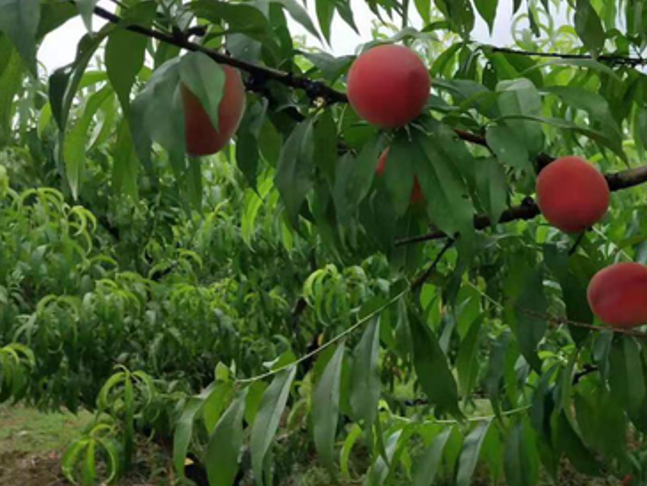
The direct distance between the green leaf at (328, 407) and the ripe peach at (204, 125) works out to 28 centimetres.
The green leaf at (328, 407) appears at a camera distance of 121 centimetres.
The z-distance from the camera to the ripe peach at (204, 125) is 111 centimetres.
